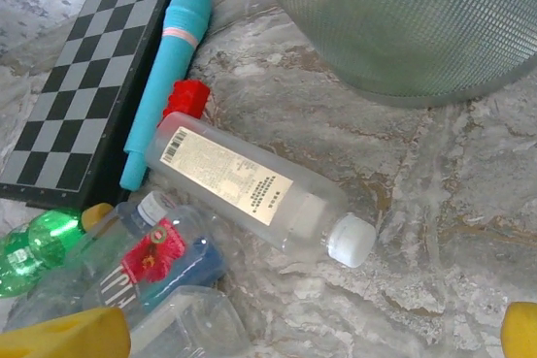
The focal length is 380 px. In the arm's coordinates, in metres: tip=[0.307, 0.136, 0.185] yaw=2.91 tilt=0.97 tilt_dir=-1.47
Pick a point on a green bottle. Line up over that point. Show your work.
Green bottle: pixel (35, 247)
Where the gripper would land: (434, 344)
Error right in the picture ≈ -0.323 m
Error up in the picture ≈ 0.086 m
Picture right, in the arm's axes = (cos(yaw), sin(yaw)) = (cos(2.91), sin(2.91)) = (-0.973, 0.230)
Picture up, in the arm's axes = (-sin(yaw), cos(yaw)) = (-0.230, -0.973)
Move = error right × picture right + error up × picture up = -0.323 × (-0.973, 0.230) + 0.086 × (-0.230, -0.973) = (0.294, -0.158) m
New position = tip + move = (0.307, 0.136) + (0.294, -0.158) = (0.601, -0.022) m
Length of the move = √(0.294² + (-0.158)²) = 0.334 m
Already lined up (within 0.02 m)? 0.334 ≥ 0.02, so no
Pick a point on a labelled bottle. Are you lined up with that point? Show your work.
Labelled bottle: pixel (277, 199)
Where the gripper would land: (434, 344)
Error right in the picture ≈ -0.075 m
Error up in the picture ≈ 0.086 m
Picture right, in the arm's axes = (cos(yaw), sin(yaw)) = (cos(2.91), sin(2.91)) = (-0.973, 0.230)
Picture up, in the arm's axes = (-sin(yaw), cos(yaw)) = (-0.230, -0.973)
Move = error right × picture right + error up × picture up = -0.075 × (-0.973, 0.230) + 0.086 × (-0.230, -0.973) = (0.053, -0.101) m
New position = tip + move = (0.307, 0.136) + (0.053, -0.101) = (0.360, 0.035) m
Length of the move = √(0.053² + (-0.101)²) = 0.114 m
Lined up (within 0.02 m)? 0.114 ≥ 0.02, so no
